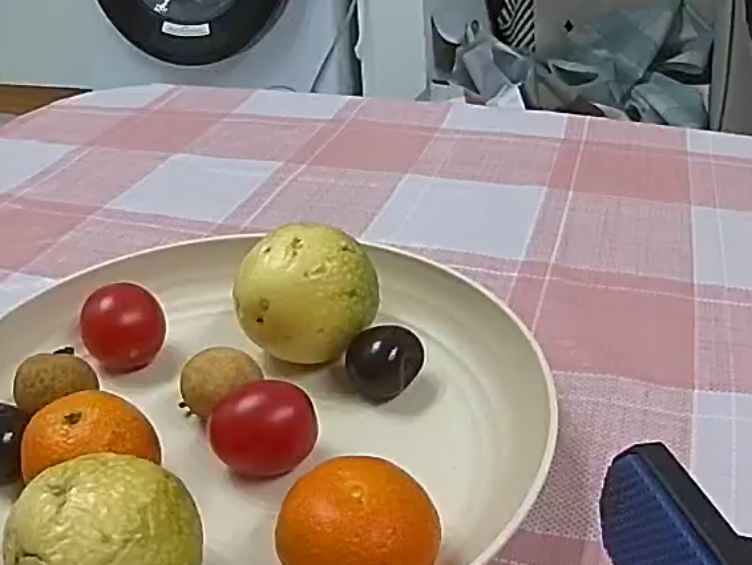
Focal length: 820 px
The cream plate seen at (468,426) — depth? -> 24.6 centimetres.
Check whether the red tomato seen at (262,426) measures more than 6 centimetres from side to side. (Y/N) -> N.
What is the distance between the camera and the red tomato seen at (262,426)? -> 22.5 centimetres.
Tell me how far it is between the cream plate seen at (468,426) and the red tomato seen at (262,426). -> 6.8 centimetres.
